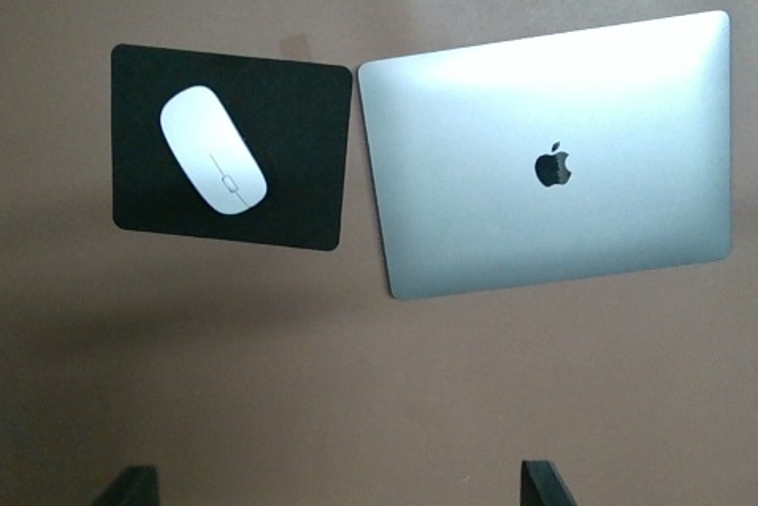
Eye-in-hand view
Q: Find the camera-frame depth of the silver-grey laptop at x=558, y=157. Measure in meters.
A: The range from the camera to the silver-grey laptop at x=558, y=157 is 0.522 meters.
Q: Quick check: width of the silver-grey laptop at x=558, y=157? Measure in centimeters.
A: The span of the silver-grey laptop at x=558, y=157 from edge to edge is 20.8 centimeters.
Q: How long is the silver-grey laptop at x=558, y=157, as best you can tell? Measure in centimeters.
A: The real-world length of the silver-grey laptop at x=558, y=157 comes to approximately 30.2 centimeters.
